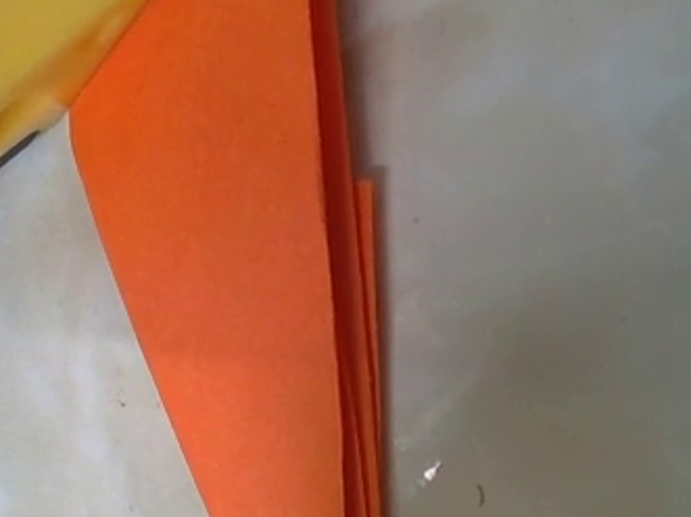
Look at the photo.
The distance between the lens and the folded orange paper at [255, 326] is 85 millimetres.
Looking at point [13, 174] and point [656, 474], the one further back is point [13, 174].
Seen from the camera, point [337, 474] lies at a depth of 82 millimetres.
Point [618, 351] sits 65 millimetres from the camera.
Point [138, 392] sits 103 millimetres from the camera.
